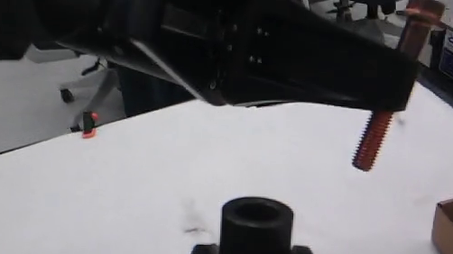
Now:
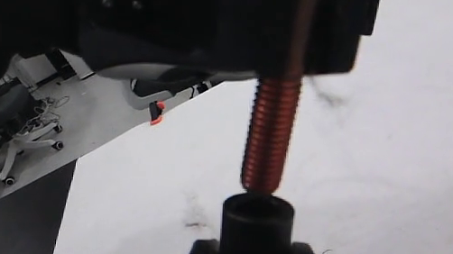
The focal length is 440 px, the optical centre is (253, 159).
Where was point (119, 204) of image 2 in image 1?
[50, 232]
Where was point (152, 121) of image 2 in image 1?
[85, 134]
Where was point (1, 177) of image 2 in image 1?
out of view
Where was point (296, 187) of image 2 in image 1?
out of view
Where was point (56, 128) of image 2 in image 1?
out of view
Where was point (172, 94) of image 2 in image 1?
[80, 54]
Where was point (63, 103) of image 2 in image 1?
out of view
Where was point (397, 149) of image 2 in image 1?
[327, 245]
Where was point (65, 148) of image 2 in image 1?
out of view
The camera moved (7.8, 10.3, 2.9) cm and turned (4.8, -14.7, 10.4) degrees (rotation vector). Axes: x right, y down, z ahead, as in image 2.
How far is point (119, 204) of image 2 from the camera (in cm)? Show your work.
Match in image 1: (50, 232)
Lens distortion: small
With the camera's turn undone = (50, 232) rotated by (-4.8, 14.7, -10.4) degrees = (190, 287)
Parallax in y = 287 - 204 = 83 px
Pixels from centre = 287 - 159 = 128 px
Depth = (focal length * move down - pixels from centre * move ahead) / parallax = (440 * 10.3 - 128 * 2.9) / 83 = (4532 - 371.2) / 83 = 4160.8 / 83 = 50.1 cm
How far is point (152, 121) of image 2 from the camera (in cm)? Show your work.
Match in image 1: (85, 134)
Lens distortion: small
With the camera's turn undone = (85, 134) rotated by (-4.8, 14.7, -10.4) degrees = (206, 190)
Parallax in y = 190 - 121 = 69 px
Pixels from centre = 190 - 159 = 31 px
Depth = (focal length * move down - pixels from centre * move ahead) / parallax = (440 * 10.3 - 31 * 2.9) / 69 = (4532 - 89.9) / 69 = 4442.1 / 69 = 64.4 cm
